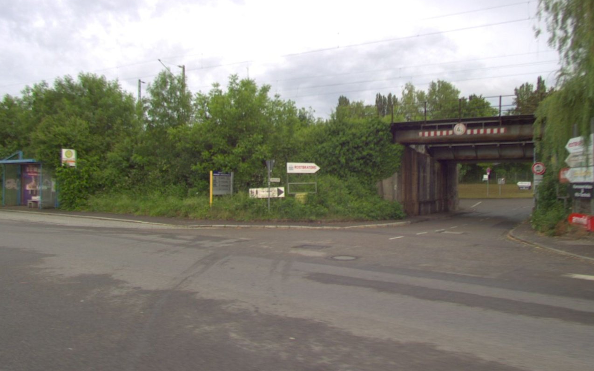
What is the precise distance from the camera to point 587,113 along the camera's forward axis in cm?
1461

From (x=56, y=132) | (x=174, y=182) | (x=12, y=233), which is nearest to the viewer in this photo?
(x=12, y=233)

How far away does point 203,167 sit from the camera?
874 inches

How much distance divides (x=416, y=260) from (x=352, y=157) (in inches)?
710

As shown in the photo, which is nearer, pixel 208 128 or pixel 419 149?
pixel 208 128

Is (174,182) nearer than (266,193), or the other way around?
(266,193)

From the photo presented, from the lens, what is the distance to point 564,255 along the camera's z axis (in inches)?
402

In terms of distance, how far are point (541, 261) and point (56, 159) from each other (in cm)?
2587

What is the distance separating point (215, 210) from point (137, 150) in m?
7.95

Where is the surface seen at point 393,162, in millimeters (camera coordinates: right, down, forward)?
(5628, -1327, 27054)

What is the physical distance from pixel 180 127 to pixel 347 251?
1460 cm

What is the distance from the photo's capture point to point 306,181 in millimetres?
24888

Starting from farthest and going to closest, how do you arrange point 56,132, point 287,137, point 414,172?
point 414,172
point 56,132
point 287,137

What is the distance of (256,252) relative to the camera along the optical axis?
10.1 metres

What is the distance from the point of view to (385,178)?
2735 centimetres

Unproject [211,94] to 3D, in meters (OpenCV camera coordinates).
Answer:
(-4.42, -4.55, 24.00)

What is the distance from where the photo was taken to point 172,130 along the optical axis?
24.7 meters

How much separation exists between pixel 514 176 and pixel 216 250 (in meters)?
65.8

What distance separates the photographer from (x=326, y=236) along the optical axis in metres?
14.0

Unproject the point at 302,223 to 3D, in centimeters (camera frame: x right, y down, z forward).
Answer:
(25, 161, 2028)

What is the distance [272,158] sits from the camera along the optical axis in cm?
2383

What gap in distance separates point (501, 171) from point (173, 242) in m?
64.5
